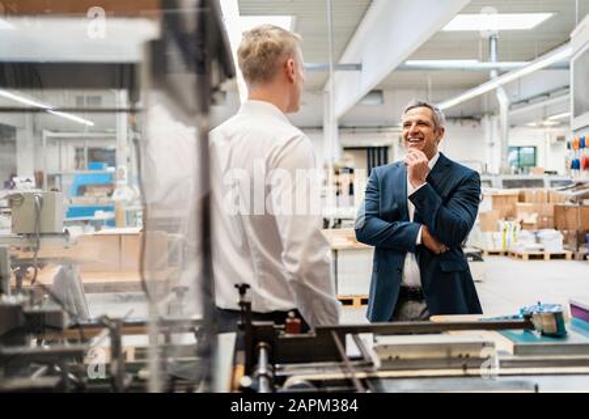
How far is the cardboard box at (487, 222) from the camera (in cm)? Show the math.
Opposite edges: (491, 210), (491, 231)
Actual span ≈ 30.5 cm
Apparent span = 231 - 210 = 21 px
Focal length ≈ 520 px
Depth = focal length * actual span / apparent span = 520 * 30.5 / 21 = 755.2 cm
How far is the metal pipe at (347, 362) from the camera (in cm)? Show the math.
Opposite edges: (331, 331), (361, 392)
Actual span ≈ 12.4 cm
Apparent span = sqrt((361 - 331)^2 + (392 - 331)^2) = 68 px
Depth = focal length * actual span / apparent span = 520 * 12.4 / 68 = 94.8 cm
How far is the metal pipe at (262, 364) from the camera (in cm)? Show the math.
Opposite edges: (264, 342), (264, 393)
Actual span ≈ 8.7 cm
Apparent span = 393 - 342 = 51 px
Depth = focal length * actual span / apparent span = 520 * 8.7 / 51 = 88.7 cm
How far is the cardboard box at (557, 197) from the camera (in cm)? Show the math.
Opposite edges: (548, 198), (568, 198)
Actual span ≈ 28.7 cm
Apparent span = 568 - 548 = 20 px
Depth = focal length * actual span / apparent span = 520 * 28.7 / 20 = 746.2 cm
